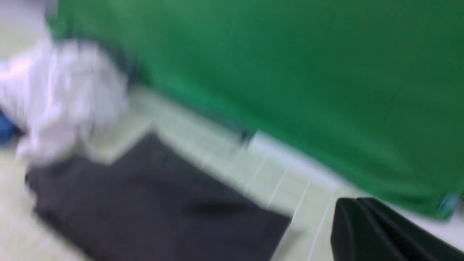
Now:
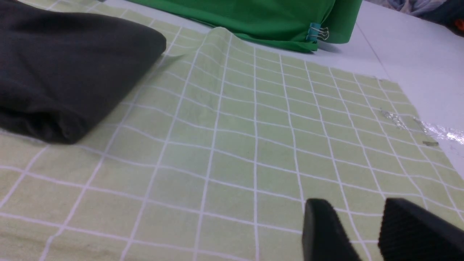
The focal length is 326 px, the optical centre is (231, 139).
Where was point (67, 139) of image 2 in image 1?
out of view
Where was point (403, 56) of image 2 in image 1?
out of view
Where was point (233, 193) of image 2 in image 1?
out of view
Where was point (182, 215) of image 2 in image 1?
out of view
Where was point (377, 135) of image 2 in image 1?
out of view
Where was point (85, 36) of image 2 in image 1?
[230, 222]
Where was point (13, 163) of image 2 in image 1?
out of view
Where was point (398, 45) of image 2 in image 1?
out of view
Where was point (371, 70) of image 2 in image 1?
out of view
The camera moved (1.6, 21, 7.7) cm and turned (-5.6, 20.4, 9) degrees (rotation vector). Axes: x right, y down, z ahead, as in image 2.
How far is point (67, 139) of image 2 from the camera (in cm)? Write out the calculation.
In image 1: out of view, so can't triangulate
Estimated depth ≈ 29.4 cm
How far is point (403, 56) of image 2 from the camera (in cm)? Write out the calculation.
In image 1: out of view, so can't triangulate
Estimated depth ≈ 77.0 cm
